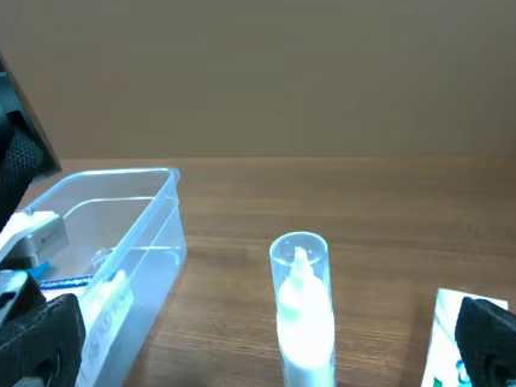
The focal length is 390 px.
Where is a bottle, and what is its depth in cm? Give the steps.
Pixel: (298, 333)
Endpoints: (276, 313), (333, 308)
Size in pixels = sqrt((333 - 276)^2 + (313 - 308)^2) = 57 px
True size ≈ 2.9 cm
Depth = focal length * true size / size in pixels = 390 * 2.9 / 57 = 19.8 cm
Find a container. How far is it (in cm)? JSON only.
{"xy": [119, 257], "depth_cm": 28.7}
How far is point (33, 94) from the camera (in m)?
0.695
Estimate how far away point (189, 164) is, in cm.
65.5
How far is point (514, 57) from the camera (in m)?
0.495
